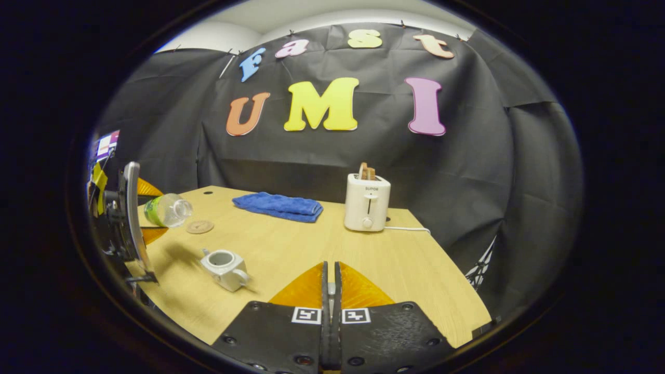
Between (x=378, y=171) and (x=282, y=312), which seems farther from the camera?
(x=378, y=171)

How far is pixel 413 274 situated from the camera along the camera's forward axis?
27.1 cm

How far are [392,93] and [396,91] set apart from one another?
0.02 metres

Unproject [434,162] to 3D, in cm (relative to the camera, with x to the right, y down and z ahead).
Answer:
(41.4, -13.8, 58.8)

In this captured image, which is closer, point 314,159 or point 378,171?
point 378,171

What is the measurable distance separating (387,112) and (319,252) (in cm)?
63.5

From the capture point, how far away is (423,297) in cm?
19.3

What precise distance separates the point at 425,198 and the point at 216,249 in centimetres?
77.4

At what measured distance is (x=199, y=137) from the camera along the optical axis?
0.84 meters

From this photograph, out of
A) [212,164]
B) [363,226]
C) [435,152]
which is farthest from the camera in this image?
[212,164]

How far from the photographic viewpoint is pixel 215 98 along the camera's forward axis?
779 millimetres

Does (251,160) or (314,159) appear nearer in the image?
(314,159)

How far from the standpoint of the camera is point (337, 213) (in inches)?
25.69

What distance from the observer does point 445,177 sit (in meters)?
0.59

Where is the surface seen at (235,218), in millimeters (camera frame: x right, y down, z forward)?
(-338, 105, 485)

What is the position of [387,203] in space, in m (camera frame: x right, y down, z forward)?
(0.156, 0.041, 0.473)

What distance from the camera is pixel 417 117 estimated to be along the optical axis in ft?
1.77

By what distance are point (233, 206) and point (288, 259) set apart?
0.43 m

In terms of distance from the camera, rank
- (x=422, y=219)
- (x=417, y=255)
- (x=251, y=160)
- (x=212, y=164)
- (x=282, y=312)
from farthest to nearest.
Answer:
(x=212, y=164) → (x=251, y=160) → (x=422, y=219) → (x=417, y=255) → (x=282, y=312)

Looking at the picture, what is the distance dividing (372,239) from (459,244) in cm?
52.9

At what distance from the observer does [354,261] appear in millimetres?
334

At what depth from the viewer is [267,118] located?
754 millimetres

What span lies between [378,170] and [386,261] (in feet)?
1.47
